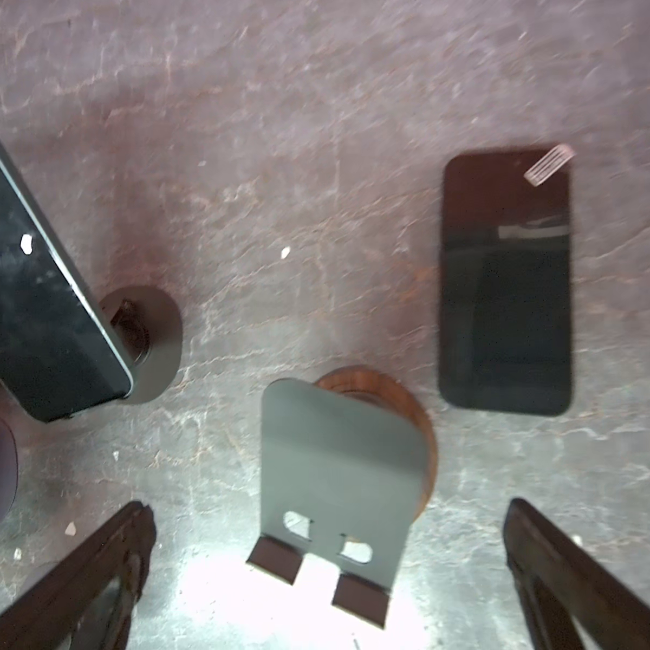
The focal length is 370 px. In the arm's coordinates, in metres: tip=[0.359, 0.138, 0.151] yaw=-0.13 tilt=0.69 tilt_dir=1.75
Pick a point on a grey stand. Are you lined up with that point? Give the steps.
Grey stand: pixel (346, 456)
Going straight down, the gripper lands at: (349, 477)
Offset right in the picture: about 0.000 m
Offset up in the picture: about 0.008 m
Picture right, in the arm's axes = (cos(yaw), sin(yaw)) = (cos(-0.13), sin(-0.13)) = (0.992, -0.130)
Picture up, in the arm's axes = (-sin(yaw), cos(yaw)) = (0.130, 0.992)
Move = offset right * picture right + offset up * picture up = 0.000 * (0.992, -0.130) + 0.008 * (0.130, 0.992) = (0.001, 0.008) m
Target = tip + move = (0.359, 0.138) + (0.001, 0.008) = (0.360, 0.146) m
Length of the move = sqrt(0.001^2 + 0.008^2) = 0.008 m
Lined up (within 0.02 m)? 0.008 < 0.02, so yes
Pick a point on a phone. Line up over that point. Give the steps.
Phone: pixel (505, 305)
Going straight down, the gripper lands at: (349, 477)
Offset right in the picture: about 0.081 m
Offset up in the picture: about 0.077 m
Picture right, in the arm's axes = (cos(yaw), sin(yaw)) = (cos(-0.13), sin(-0.13)) = (0.992, -0.130)
Picture up, in the arm's axes = (-sin(yaw), cos(yaw)) = (0.130, 0.992)
Move = offset right * picture right + offset up * picture up = 0.081 * (0.992, -0.130) + 0.077 * (0.130, 0.992) = (0.090, 0.066) m
Target = tip + move = (0.359, 0.138) + (0.090, 0.066) = (0.449, 0.204) m
Length of the move = sqrt(0.090^2 + 0.066^2) = 0.112 m
Already lined up (within 0.02 m)? 0.112 >= 0.02, so no
